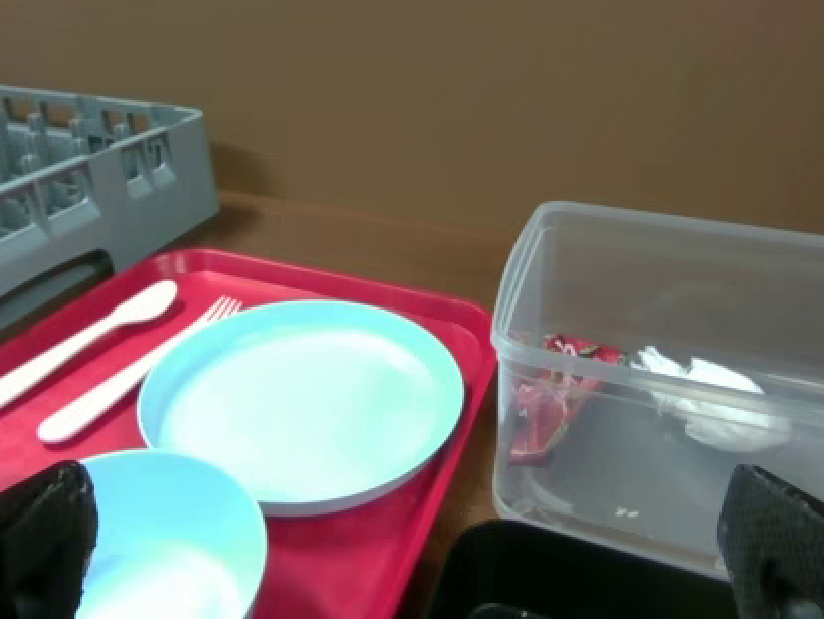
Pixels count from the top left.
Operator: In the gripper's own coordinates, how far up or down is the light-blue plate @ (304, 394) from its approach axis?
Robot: The gripper's vertical error to the light-blue plate @ (304, 394), expressed in its own frame, is 17.0 centimeters down.
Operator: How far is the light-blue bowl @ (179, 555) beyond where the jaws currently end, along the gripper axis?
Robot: Projected onto the approach axis, the distance from the fingertips to the light-blue bowl @ (179, 555) comes to 13.1 centimeters.
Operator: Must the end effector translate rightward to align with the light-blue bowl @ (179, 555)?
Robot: no
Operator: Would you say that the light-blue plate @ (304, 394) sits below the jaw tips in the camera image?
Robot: No.
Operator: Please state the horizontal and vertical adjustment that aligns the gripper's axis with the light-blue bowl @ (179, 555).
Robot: The sideways and vertical offset from the gripper's axis to the light-blue bowl @ (179, 555) is 10.0 centimeters left and 16.6 centimeters down.
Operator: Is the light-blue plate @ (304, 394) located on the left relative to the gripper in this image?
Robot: yes
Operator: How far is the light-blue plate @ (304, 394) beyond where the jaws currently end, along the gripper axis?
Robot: The forward offset of the light-blue plate @ (304, 394) from the gripper's fingertips along the tool axis is 25.3 centimeters.
